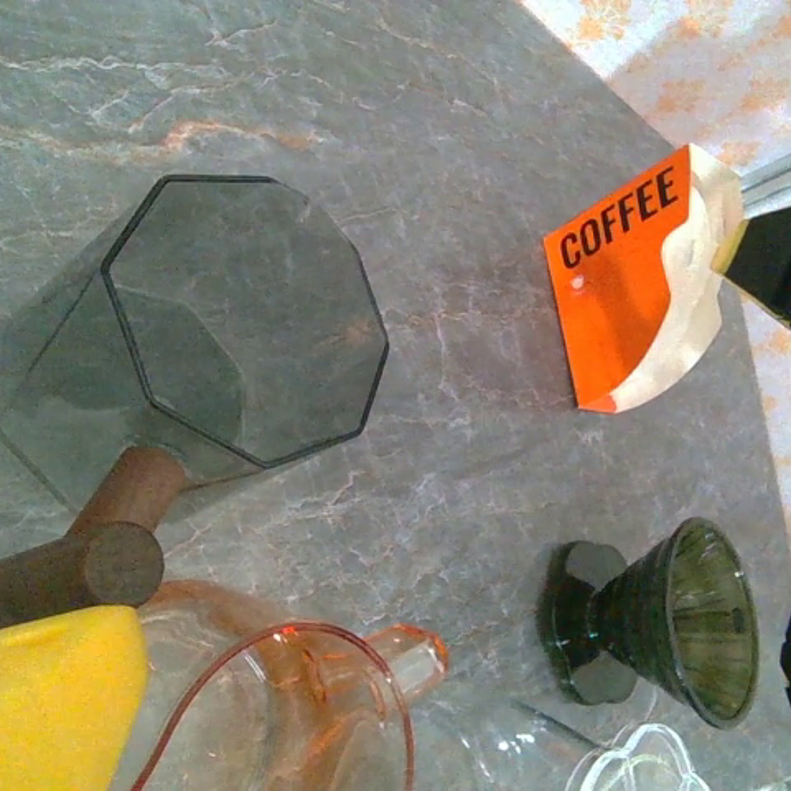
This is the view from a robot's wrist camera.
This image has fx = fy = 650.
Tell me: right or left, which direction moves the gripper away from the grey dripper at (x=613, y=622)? left
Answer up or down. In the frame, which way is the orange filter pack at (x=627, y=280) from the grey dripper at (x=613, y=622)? up
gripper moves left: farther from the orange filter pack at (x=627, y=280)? yes
